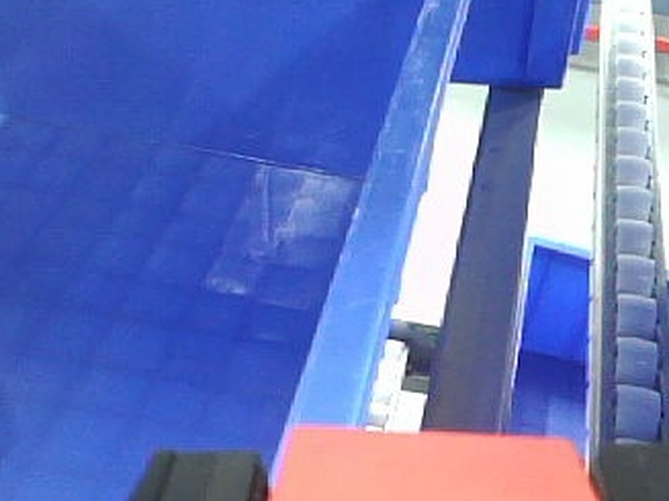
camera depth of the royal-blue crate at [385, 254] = 31.9cm
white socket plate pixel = no white socket plate in this image
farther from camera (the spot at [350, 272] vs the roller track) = the roller track
